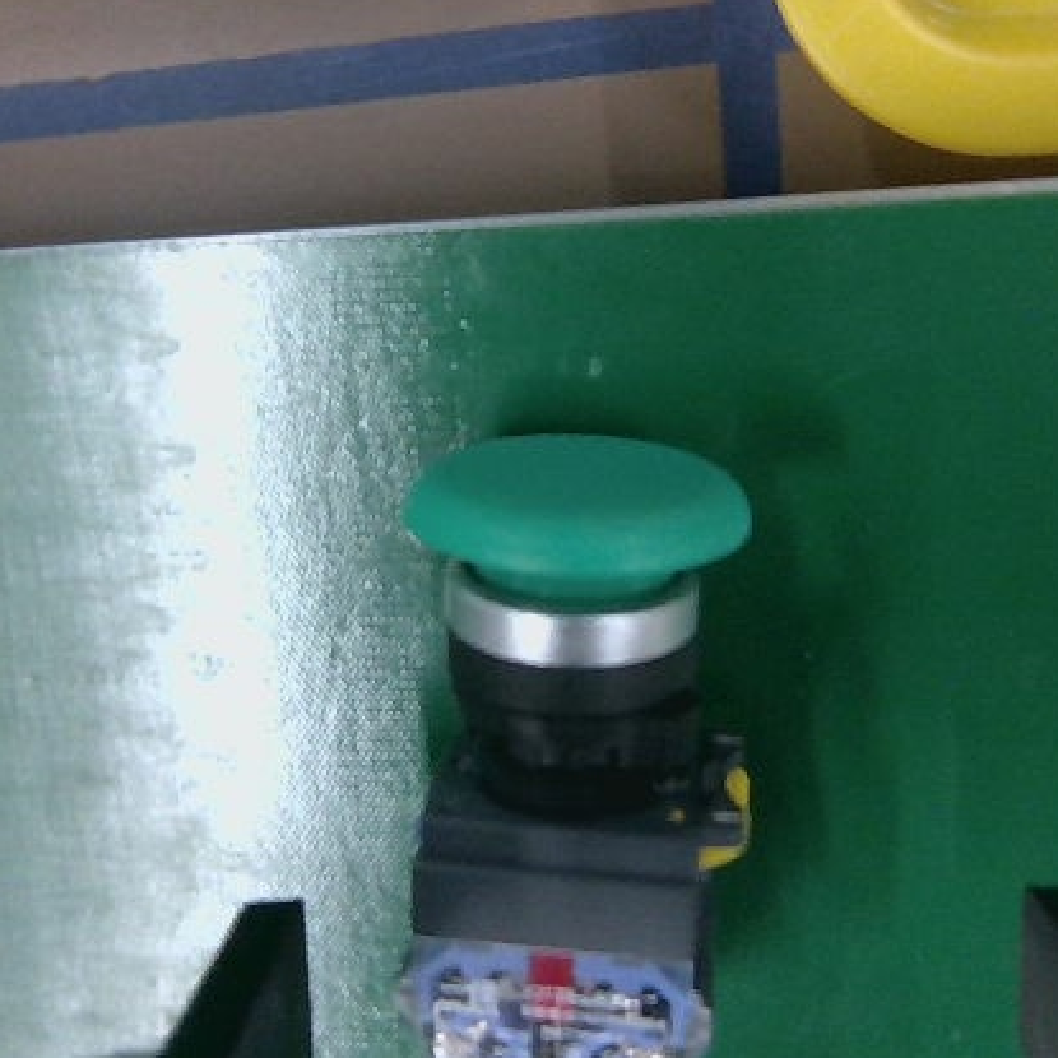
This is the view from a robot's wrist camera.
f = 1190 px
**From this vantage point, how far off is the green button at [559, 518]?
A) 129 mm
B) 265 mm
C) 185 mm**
A) 129 mm

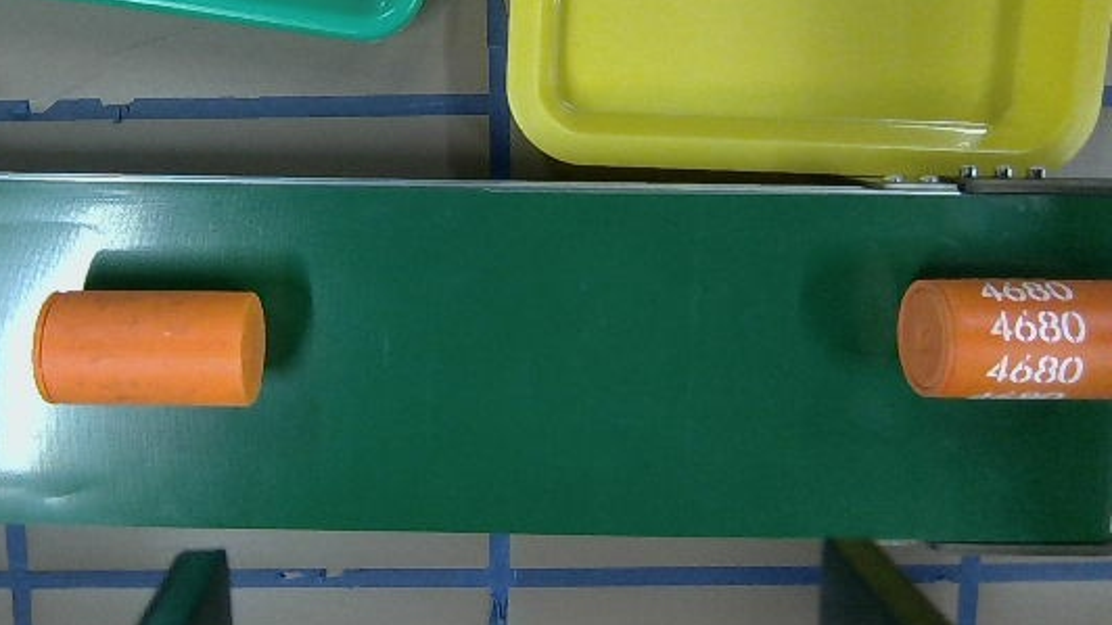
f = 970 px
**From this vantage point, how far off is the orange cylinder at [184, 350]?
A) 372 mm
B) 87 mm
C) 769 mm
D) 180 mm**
A) 372 mm

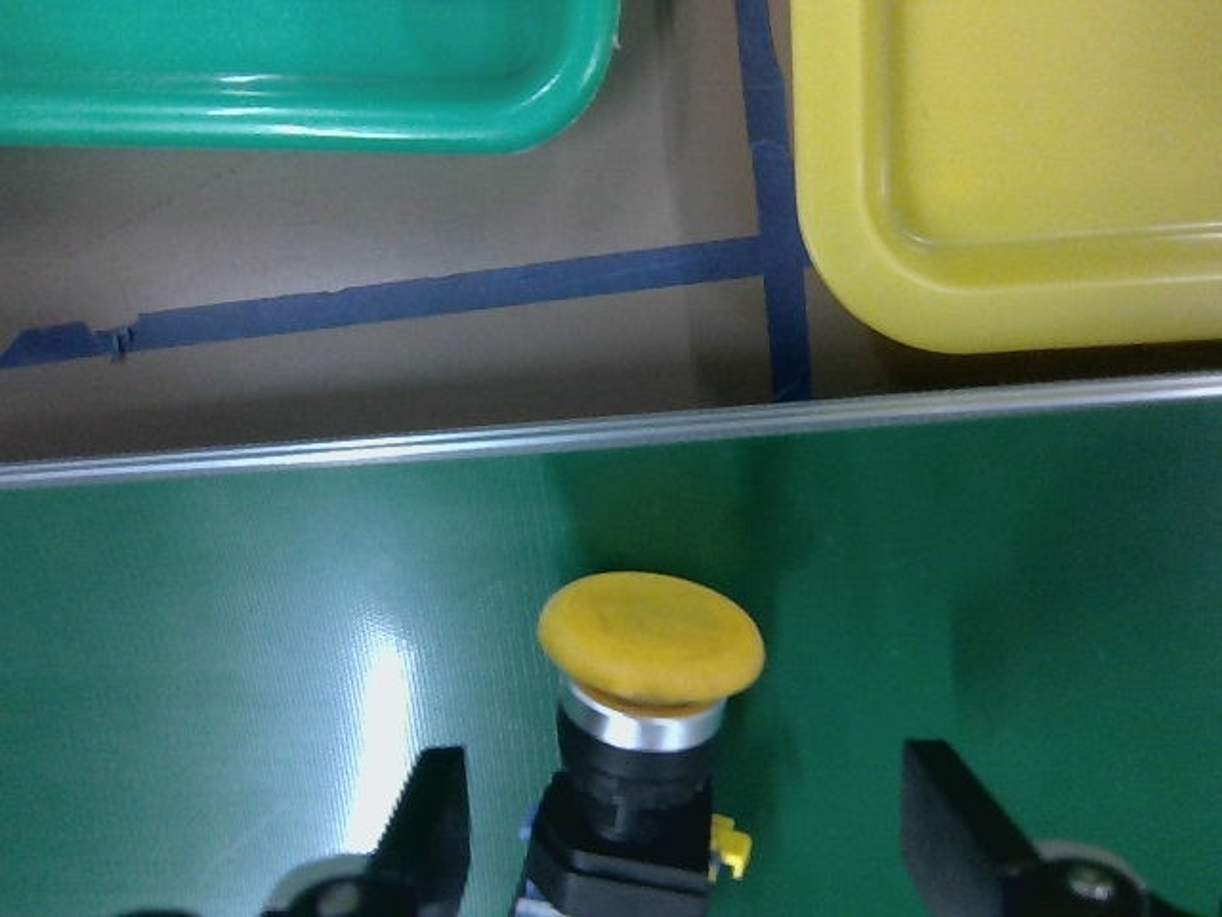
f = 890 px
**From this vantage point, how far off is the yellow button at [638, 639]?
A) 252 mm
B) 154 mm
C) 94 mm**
B) 154 mm

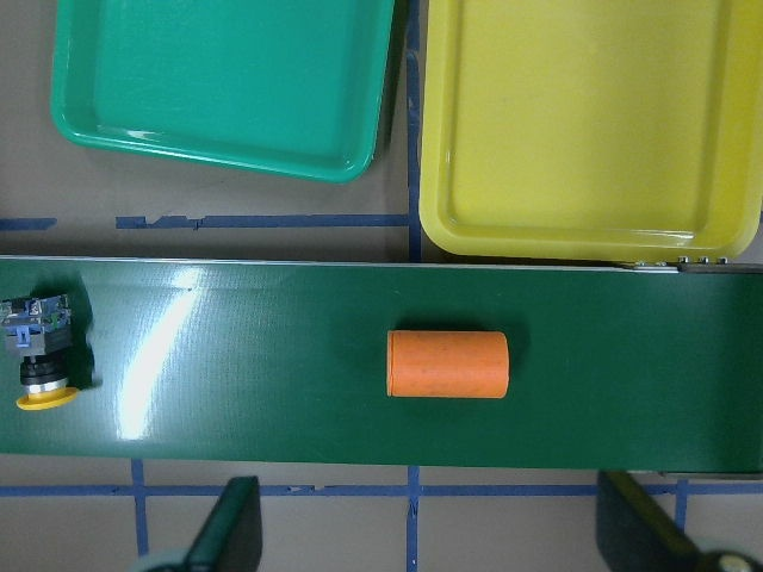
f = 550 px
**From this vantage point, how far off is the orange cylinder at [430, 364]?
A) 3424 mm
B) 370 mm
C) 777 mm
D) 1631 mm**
B) 370 mm

